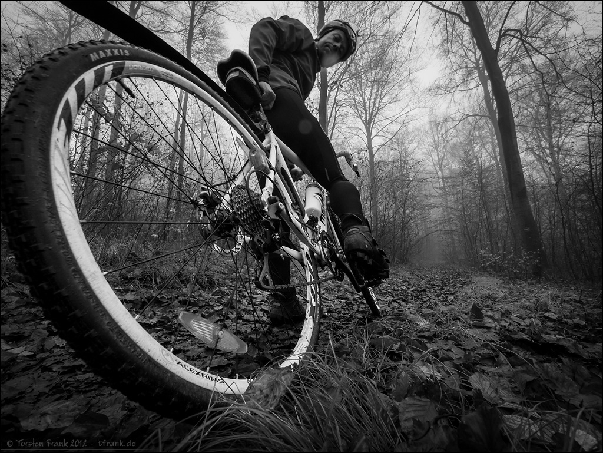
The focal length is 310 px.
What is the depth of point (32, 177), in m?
0.536
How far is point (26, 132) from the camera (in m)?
0.544
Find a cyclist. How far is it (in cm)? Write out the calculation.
Location: (306, 136)
Edges: (292, 18), (304, 317)
Apparent size = √((304 - 292)² + (317 - 18)²) = 299 px
Real size ≈ 136.4 cm
Depth = focal length × real size / apparent size = 310 × 136.4 / 299 = 141.4 cm
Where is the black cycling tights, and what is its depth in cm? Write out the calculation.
Location: (318, 166)
Edges: (293, 294), (295, 92)
Apparent size = √((295 - 293)² + (294 - 92)²) = 202 px
Real size ≈ 90.9 cm
Depth = focal length × real size / apparent size = 310 × 90.9 / 202 = 139.5 cm
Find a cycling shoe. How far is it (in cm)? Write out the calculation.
Location: (366, 253)
Edges: (349, 228), (383, 278)
Apparent size = √((383 - 349)² + (278 - 228)²) = 60 px
Real size ≈ 23.3 cm
Depth = focal length × real size / apparent size = 310 × 23.3 / 60 = 120.4 cm
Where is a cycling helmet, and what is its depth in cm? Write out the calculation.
Location: (346, 30)
Edges: (328, 22), (355, 46)
Apparent size = √((355 - 328)² + (46 - 22)²) = 36 px
Real size ≈ 21.6 cm
Depth = focal length × real size / apparent size = 310 × 21.6 / 36 = 186.0 cm
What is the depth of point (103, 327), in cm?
54.0
